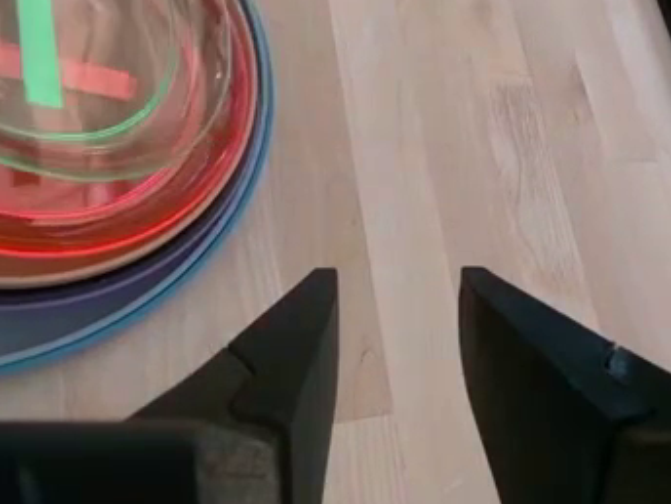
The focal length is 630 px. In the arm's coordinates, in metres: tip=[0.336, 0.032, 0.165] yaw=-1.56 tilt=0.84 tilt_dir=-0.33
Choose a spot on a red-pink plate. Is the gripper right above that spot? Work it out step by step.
Red-pink plate: pixel (108, 233)
Where the gripper would land: (206, 395)
Error right in the image: about -0.048 m
Error up in the image: about 0.051 m
Image right, in the arm's axes = (cos(yaw), sin(yaw)) = (cos(-1.56), sin(-1.56)) = (0.011, -1.000)
Image up, in the arm's axes = (-sin(yaw), cos(yaw)) = (1.000, 0.011)
Move = error right * image right + error up * image up = -0.048 * (0.011, -1.000) + 0.051 * (1.000, 0.011) = (0.050, 0.049) m
Target = tip + move = (0.336, 0.032) + (0.050, 0.049) = (0.386, 0.081) m
Distance to move = sqrt(0.050^2 + 0.049^2) = 0.070 m
Lined up (within 0.02 m)? 0.070 >= 0.02, so no
